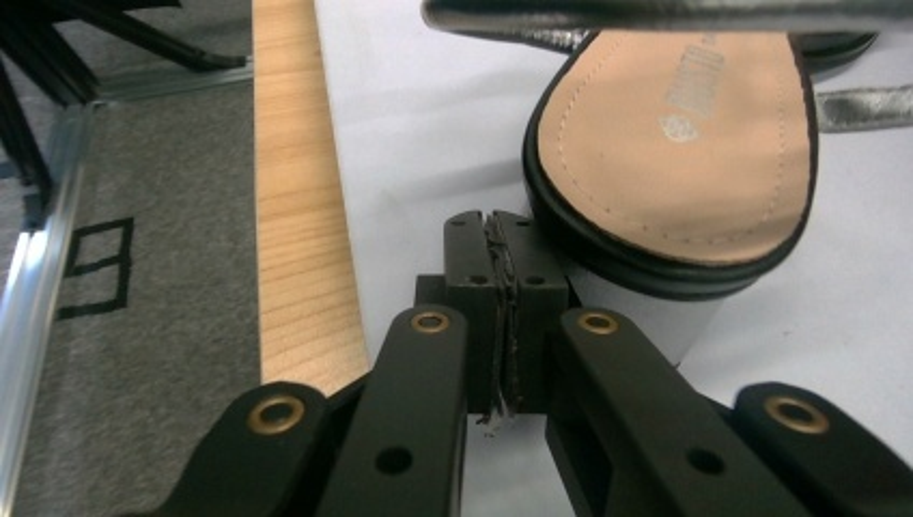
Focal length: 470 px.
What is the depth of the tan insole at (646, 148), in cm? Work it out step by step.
Actual size ≈ 5.1 cm
Opposite edges: (539, 148), (810, 148)
Size in the image = 810 - 539 = 271 px
Distance = focal length * actual size / size in the image = 470 * 5.1 / 271 = 8.8 cm
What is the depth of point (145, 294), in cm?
83.0
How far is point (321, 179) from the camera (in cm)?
17.0
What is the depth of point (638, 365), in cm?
6.5
